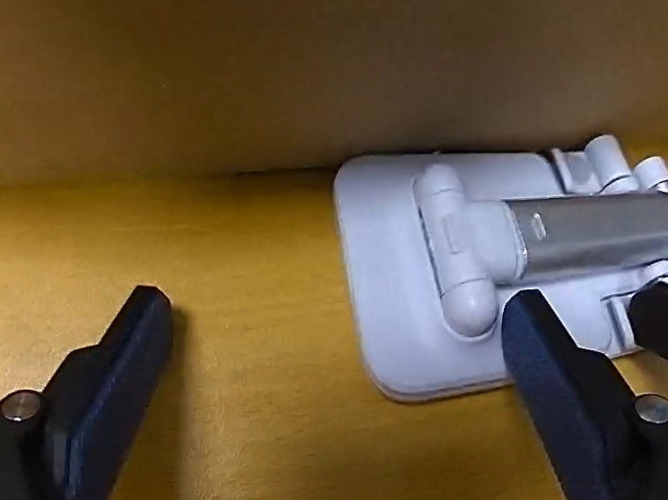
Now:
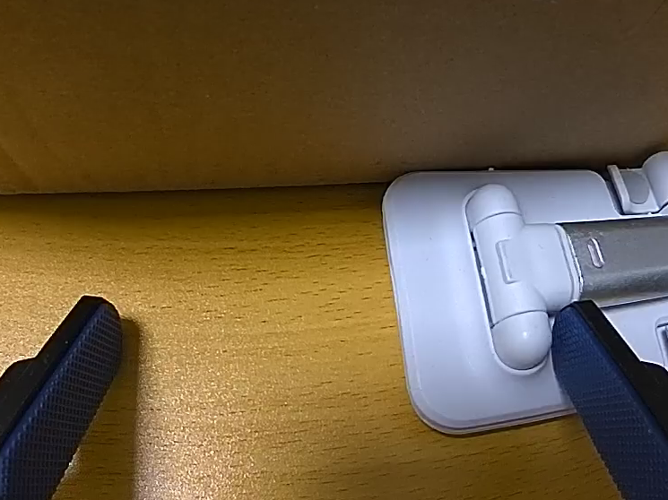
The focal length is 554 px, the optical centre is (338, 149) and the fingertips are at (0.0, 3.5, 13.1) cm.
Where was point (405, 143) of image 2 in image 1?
[353, 128]
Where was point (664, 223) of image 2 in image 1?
[606, 201]
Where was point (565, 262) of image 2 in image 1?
[509, 235]
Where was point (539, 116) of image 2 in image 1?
[477, 98]
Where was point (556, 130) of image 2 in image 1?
[499, 114]
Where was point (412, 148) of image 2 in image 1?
[360, 132]
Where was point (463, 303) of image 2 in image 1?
[412, 276]
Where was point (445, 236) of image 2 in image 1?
[394, 214]
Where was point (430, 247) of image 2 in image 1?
[380, 225]
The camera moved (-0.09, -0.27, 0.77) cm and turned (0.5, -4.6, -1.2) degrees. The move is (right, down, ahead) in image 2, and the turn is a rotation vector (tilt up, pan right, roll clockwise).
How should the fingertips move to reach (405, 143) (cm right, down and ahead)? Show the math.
Match in image 1: (353, 128)
Lens distortion: too large to triangulate
Depth ≈ 12.1 cm
Right of the camera = (x − centre x) × depth / focal length = (405 − 338) × 12.1 / 554 = 1.5 cm
Down from the camera = (y − centre y) × depth / focal length = (143 − 149) × 12.1 / 554 = -0.1 cm
From the fingertips = (right, down, depth) − fingertips = (1.5, -0.1, 12.1) − (0.0, 3.5, 13.1) = (1.5, -3.6, -1.0) cm
Is that point where the fingertips would close? no
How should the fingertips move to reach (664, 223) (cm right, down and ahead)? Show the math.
Match in image 1: (606, 201)
Lens distortion: too large to triangulate
Depth ≈ 12.2 cm
Right of the camera ≈ 8.3 cm
Down from the camera ≈ 1.9 cm
From the fingertips = (right, down, depth) − fingertips = (8.3, 1.9, 12.2) − (0.0, 3.5, 13.1) = (8.3, -1.6, -0.9) cm
Is that point where the fingertips would close? no
